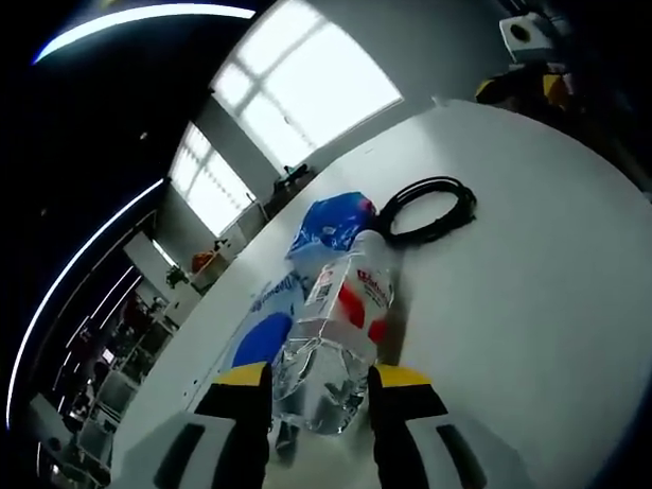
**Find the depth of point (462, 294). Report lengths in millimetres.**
147 millimetres from the camera.

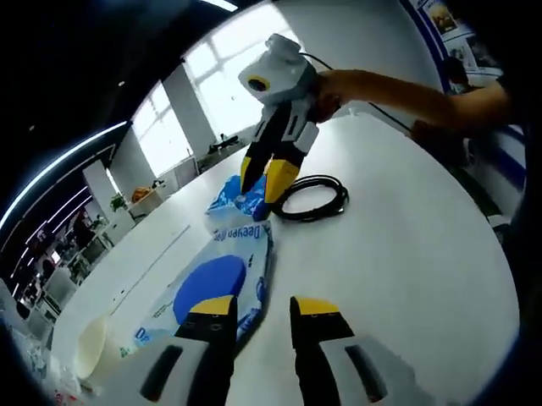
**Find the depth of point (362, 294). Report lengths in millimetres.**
134 millimetres from the camera.

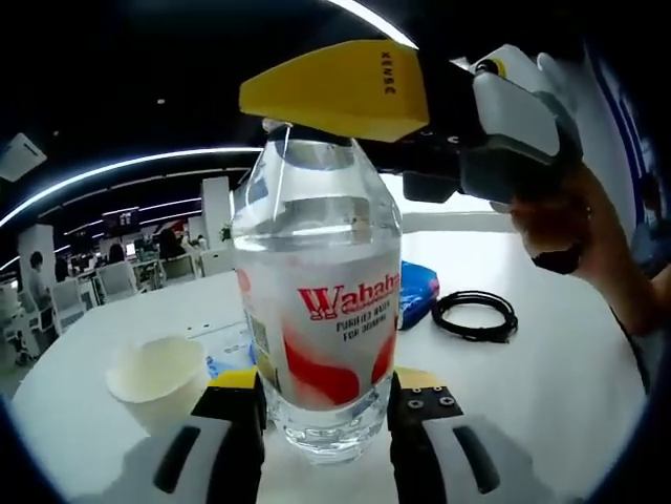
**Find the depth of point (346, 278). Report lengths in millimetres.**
63 millimetres from the camera.

